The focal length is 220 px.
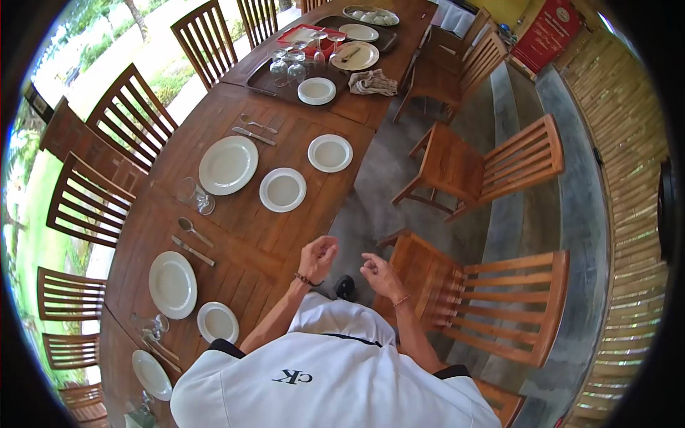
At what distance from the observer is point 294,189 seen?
68.7 cm

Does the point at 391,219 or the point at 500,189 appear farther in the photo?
the point at 391,219

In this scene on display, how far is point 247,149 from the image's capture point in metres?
0.676

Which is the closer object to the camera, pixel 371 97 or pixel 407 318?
pixel 407 318

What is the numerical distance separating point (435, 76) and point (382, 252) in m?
1.358

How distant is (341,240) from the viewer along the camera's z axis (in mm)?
1359

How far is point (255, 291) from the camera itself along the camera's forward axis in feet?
1.917

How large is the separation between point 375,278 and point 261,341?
29.6cm

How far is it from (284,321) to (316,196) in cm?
39.2

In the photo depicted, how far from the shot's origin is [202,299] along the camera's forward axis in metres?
0.554

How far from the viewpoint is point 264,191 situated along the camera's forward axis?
0.661 m

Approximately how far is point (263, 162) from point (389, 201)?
0.997 meters

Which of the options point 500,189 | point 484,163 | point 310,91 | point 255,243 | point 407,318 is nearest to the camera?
point 407,318

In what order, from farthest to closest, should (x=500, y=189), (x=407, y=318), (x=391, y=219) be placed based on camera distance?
1. (x=391, y=219)
2. (x=500, y=189)
3. (x=407, y=318)

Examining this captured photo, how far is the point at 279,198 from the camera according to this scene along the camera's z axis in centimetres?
66.8

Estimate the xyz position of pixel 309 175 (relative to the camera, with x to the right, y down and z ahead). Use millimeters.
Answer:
(-96, -115, 694)

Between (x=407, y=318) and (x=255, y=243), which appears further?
(x=255, y=243)

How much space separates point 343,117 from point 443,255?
0.767 m

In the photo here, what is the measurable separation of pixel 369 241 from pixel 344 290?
1.127 feet

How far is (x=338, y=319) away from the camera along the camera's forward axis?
18.93 inches

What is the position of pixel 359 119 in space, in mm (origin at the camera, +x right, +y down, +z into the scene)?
(74, -348, 775)

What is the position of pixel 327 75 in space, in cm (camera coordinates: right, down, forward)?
(-5.4, -59.4, 82.3)

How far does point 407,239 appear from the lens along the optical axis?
960mm
